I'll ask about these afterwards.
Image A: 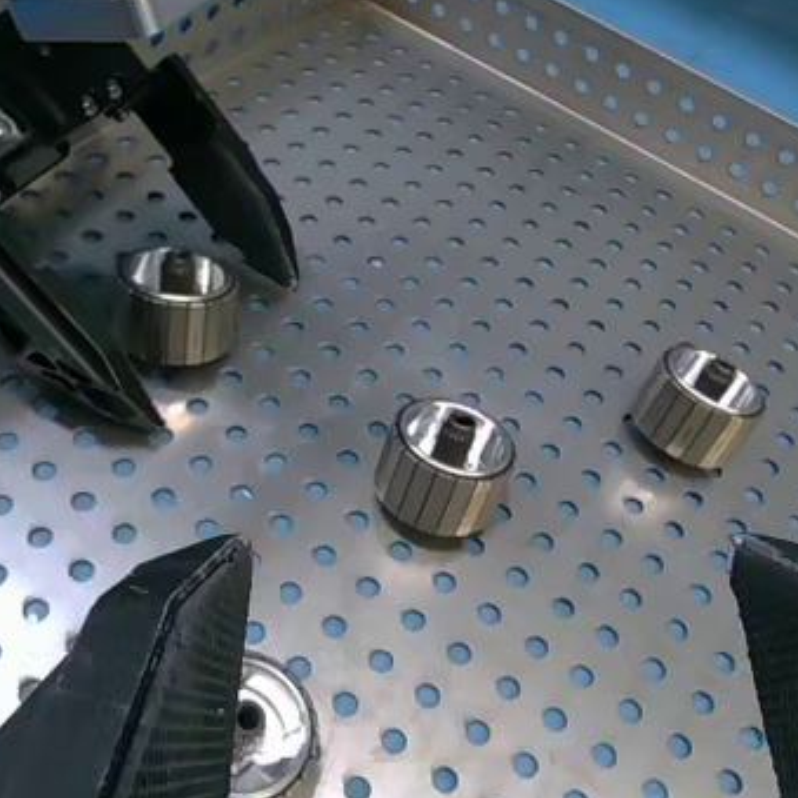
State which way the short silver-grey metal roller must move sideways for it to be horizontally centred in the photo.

Right

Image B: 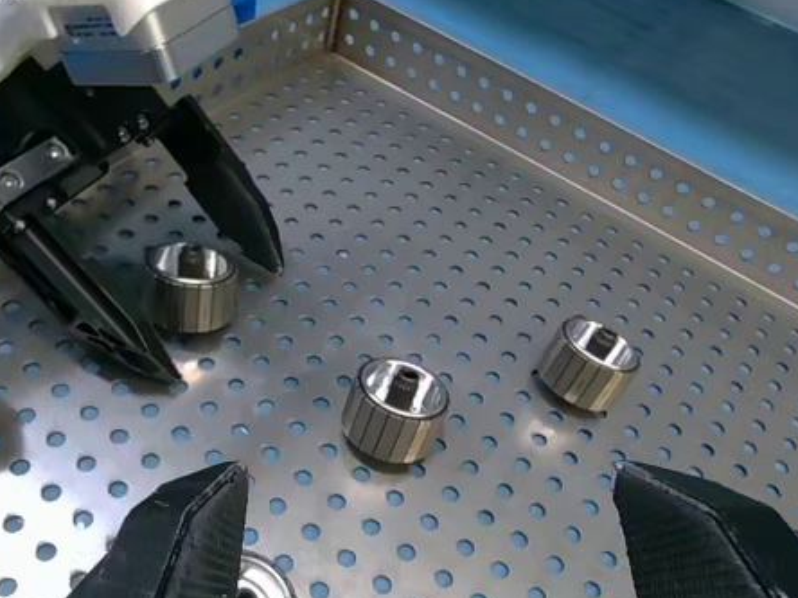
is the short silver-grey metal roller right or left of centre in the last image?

Left

